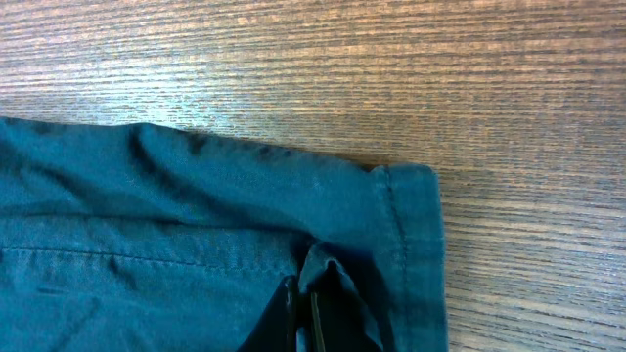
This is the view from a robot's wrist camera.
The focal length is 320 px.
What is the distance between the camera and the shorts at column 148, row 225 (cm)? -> 11.7 centimetres
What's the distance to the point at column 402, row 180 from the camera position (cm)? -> 9.2 centimetres
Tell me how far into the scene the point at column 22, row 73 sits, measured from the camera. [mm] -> 134 millimetres
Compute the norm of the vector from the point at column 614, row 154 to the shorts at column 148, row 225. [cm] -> 14.6 centimetres
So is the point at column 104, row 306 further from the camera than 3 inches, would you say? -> Yes
